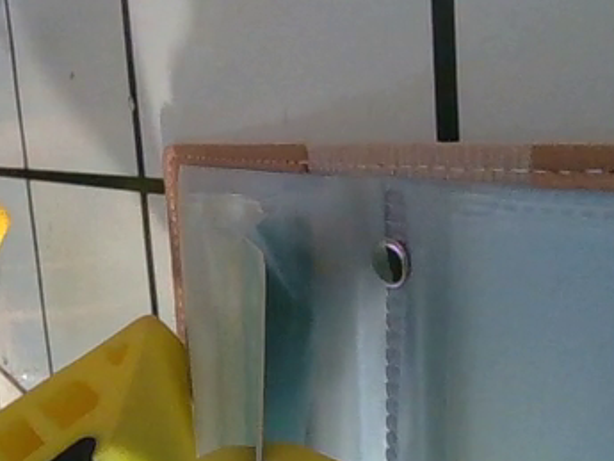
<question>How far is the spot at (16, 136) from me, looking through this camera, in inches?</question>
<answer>10.2</answer>
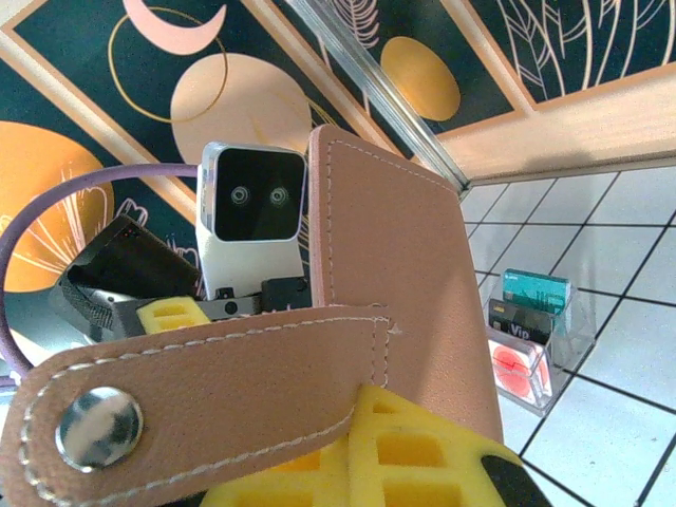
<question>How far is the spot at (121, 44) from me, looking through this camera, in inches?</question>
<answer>26.4</answer>
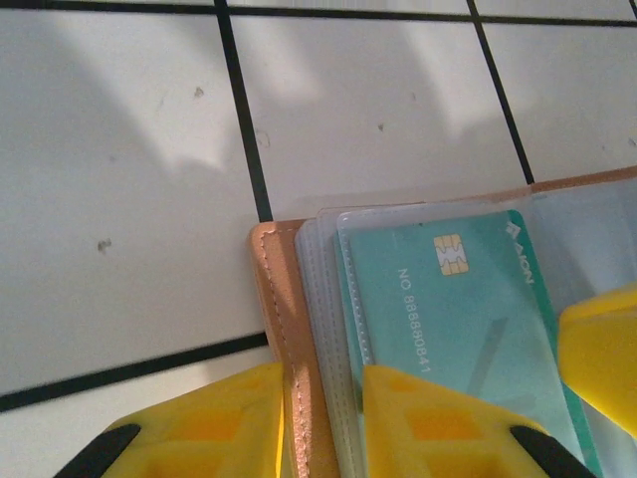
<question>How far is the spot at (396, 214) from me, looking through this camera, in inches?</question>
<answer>4.3</answer>
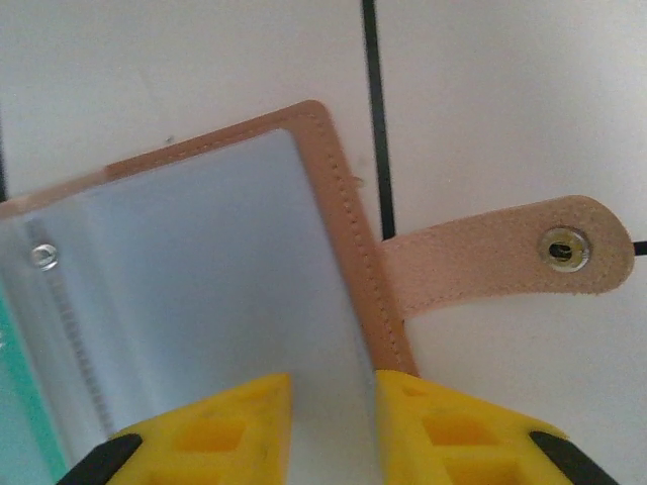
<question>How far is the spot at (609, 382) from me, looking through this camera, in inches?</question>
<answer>4.5</answer>
